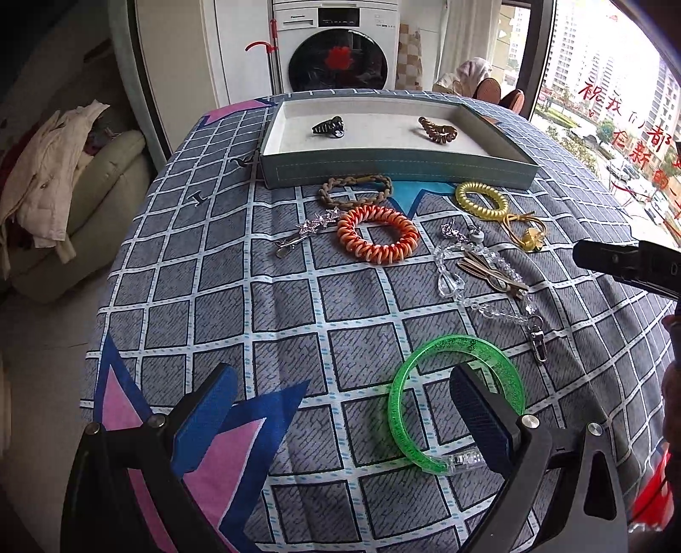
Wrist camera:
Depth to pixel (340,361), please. approximately 133 mm
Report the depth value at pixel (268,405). approximately 120 mm
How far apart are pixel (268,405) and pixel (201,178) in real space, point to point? approximately 255 mm
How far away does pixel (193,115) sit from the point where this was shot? approximately 746 mm
